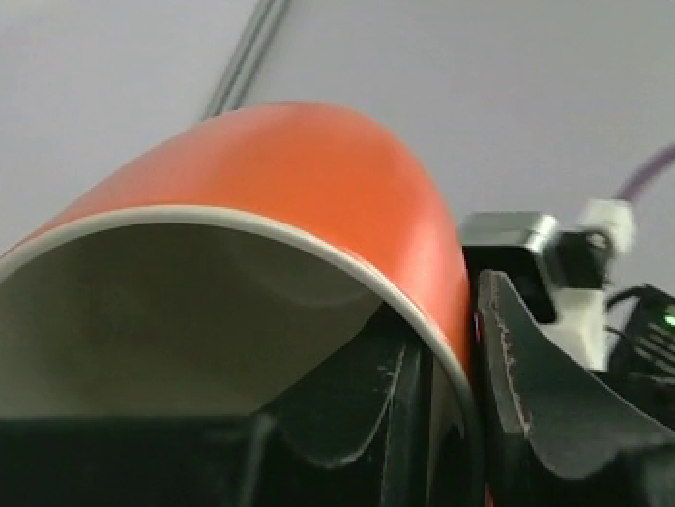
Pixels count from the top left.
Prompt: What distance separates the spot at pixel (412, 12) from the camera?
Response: It's roughly 38.5 in from the lens.

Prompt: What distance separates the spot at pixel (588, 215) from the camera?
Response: It's roughly 11.4 in from the lens.

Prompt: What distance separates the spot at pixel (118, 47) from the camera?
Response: It's roughly 35.8 in from the lens.

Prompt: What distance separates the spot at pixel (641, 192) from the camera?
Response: It's roughly 33.5 in from the lens.

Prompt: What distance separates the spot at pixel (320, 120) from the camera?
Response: It's roughly 5.6 in from the lens.

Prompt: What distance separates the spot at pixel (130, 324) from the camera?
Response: It's roughly 6.2 in from the lens.

